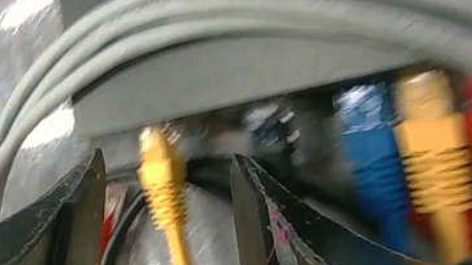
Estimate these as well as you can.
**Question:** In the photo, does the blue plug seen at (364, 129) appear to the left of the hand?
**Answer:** no

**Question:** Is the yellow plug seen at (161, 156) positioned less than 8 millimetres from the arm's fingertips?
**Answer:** no

